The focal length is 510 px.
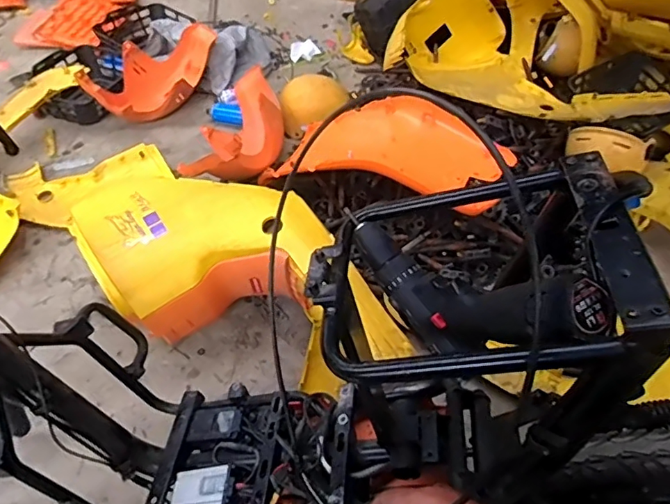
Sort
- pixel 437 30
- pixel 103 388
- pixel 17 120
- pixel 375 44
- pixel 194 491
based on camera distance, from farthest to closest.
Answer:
pixel 375 44
pixel 437 30
pixel 17 120
pixel 103 388
pixel 194 491

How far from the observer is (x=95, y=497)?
35.88 inches

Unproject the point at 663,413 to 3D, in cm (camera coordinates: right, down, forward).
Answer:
(47.5, 23.4, 73.6)

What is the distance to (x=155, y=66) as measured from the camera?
1.703 meters

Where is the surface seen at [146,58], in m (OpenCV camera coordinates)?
(-0.622, -0.638, 1.683)

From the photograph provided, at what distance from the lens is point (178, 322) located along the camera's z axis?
3.328 feet

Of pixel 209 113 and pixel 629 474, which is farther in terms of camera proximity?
pixel 209 113

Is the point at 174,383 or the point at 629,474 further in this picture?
the point at 174,383

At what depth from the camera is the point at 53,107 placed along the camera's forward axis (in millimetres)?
1612

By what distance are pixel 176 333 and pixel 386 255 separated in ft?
2.099

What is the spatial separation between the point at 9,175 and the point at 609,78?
1.819m

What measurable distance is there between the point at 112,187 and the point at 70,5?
1.451 meters

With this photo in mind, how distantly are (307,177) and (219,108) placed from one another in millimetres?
442

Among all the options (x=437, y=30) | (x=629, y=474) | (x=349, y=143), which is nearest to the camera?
(x=629, y=474)

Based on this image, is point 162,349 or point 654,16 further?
point 654,16

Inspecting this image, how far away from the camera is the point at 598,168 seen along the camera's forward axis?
0.452 meters

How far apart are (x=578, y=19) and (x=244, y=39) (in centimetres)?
105.3

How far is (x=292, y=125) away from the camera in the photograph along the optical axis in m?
1.591

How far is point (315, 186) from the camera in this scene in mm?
1400

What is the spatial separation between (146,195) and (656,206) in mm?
1200

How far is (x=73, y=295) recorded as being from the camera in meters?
1.219

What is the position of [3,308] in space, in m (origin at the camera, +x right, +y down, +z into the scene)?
(-0.763, 0.129, 1.169)

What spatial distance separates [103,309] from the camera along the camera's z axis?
33.32 inches
